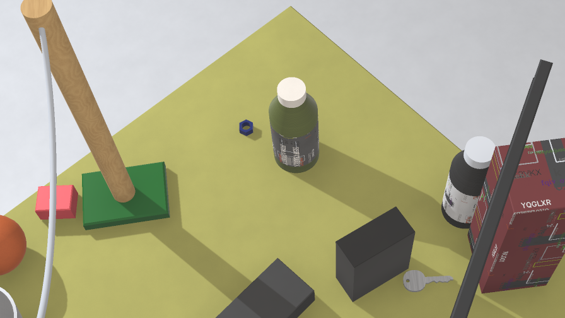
Question: Ranking the block @ (63, 202) and point (522, 241) by distance from the camera, which comes out farther?
Answer: The block @ (63, 202).

Question: The block @ (63, 202) and the key @ (421, 280): distance? Use cm.
Answer: 40.6 centimetres.

Question: Can you see whether point (222, 113) or the bottle @ (466, 182) is farther from the camera?
Answer: Point (222, 113).

Question: Tell me if the key @ (421, 280) is farther away than point (51, 125). True or false?
Answer: True.

Question: Please compute the straight-line distance between point (188, 277) and the bottle @ (466, 182). Use cm.
Answer: 31.6 centimetres.

Question: Depth check: which is nearer the camera, point (536, 284) or point (147, 99)?
Answer: Point (536, 284).

Question: What's the depth of point (105, 156) in this frame? Use cm.
Answer: 87.9 centimetres.

